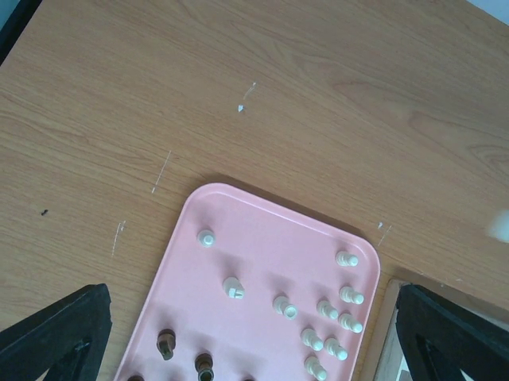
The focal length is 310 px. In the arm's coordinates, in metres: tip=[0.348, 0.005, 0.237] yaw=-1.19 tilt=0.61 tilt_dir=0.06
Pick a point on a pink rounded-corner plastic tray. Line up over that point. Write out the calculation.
Pink rounded-corner plastic tray: at (280, 252)
Going straight down, the gripper lands at: (205, 257)
Error right in the image ≈ 0.077 m
Error up in the image ≈ 0.005 m
Image right, in the arm's axes = (cos(yaw), sin(yaw)) = (cos(-1.19), sin(-1.19)) = (0.372, -0.928)
Image up, in the arm's axes = (-sin(yaw), cos(yaw)) = (0.928, 0.372)
Move = error right × image right + error up × image up = 0.077 × (0.372, -0.928) + 0.005 × (0.928, 0.372) = (0.033, -0.070) m
New position = tip + move = (0.348, 0.005) + (0.033, -0.070) = (0.381, -0.065) m
Distance to move = √(0.033² + (-0.070)²) = 0.077 m
Lined up already (within 0.02 m)? 0.077 ≥ 0.02, so no
